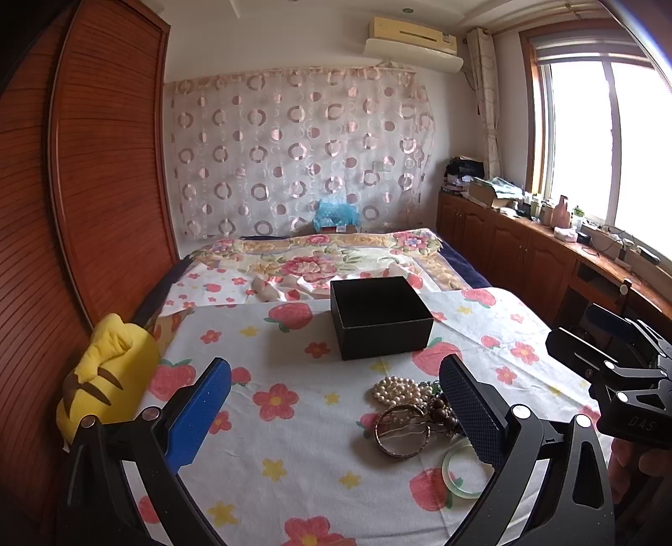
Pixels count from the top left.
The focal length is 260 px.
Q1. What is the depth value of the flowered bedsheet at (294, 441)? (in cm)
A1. Approximately 23.4 centimetres.

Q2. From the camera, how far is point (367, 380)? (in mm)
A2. Depth: 312 millimetres.

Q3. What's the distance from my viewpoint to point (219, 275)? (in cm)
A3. Depth: 108.0 centimetres.

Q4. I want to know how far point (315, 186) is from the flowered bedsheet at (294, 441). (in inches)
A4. Roughly 82.2 inches in a straight line.

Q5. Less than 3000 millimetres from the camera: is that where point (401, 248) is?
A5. yes

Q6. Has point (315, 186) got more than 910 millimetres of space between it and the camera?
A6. yes

